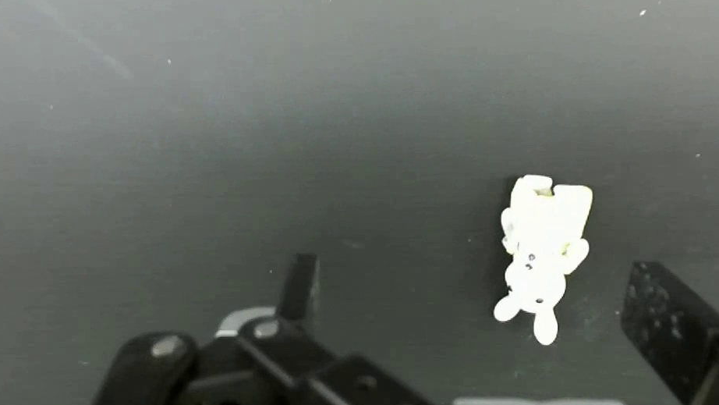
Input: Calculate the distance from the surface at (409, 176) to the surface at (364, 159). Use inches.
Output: I'd say 1.1 inches.
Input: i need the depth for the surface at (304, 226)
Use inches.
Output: Depth: 13.1 inches.
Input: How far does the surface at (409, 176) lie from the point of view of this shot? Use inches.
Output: I'd estimate 12.6 inches.
